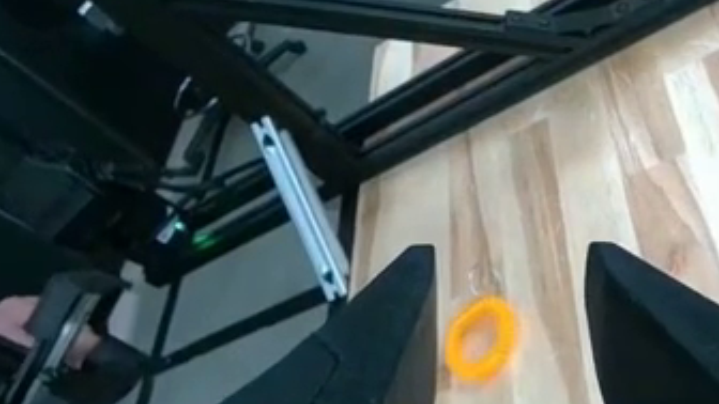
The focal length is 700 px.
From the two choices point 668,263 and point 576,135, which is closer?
point 668,263

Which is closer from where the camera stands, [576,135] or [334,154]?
[576,135]

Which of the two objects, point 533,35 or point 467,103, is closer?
point 533,35

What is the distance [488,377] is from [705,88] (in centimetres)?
22.3

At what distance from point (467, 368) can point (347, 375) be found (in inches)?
14.78

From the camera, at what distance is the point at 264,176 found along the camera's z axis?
0.712 metres

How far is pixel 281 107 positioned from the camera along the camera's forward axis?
555mm

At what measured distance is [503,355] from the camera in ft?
1.353

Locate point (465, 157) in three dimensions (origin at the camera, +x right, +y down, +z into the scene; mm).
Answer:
(83, -35, 534)

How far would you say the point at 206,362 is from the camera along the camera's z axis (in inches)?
88.81

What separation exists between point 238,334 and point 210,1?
71.11 inches

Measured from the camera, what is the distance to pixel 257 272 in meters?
2.314

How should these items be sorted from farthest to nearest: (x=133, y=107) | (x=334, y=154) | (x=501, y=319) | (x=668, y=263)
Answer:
(x=133, y=107) → (x=334, y=154) → (x=501, y=319) → (x=668, y=263)

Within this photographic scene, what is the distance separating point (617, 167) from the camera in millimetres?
424

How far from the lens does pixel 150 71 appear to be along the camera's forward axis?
3.208 meters

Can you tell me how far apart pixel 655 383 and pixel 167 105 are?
10.906ft

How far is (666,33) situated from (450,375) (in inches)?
10.78

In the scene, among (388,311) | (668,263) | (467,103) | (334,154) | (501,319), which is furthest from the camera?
(334,154)

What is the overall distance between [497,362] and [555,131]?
0.558ft

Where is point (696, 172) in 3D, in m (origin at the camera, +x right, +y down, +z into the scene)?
(0.197, -0.017, 0.382)

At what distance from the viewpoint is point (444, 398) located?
430 mm

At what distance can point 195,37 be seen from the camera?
0.502 metres

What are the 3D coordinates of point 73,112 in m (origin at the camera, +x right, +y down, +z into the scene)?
(-1.114, -0.362, 2.907)
